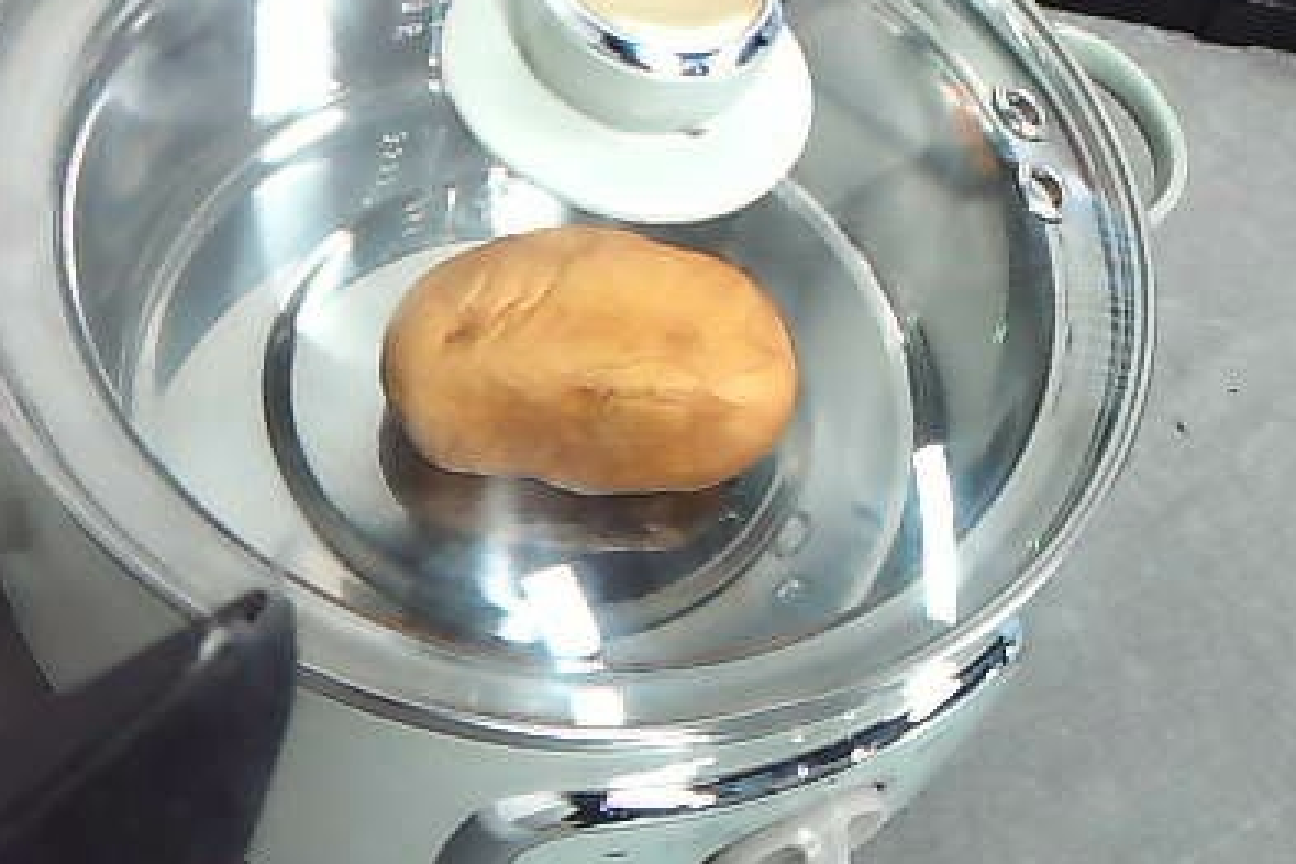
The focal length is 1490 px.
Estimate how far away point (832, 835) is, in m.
0.281
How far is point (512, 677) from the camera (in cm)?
24.9
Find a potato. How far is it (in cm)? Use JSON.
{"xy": [595, 361], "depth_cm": 33.0}
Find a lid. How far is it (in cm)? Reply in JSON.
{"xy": [206, 156], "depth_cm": 34.4}
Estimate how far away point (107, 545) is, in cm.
24.0
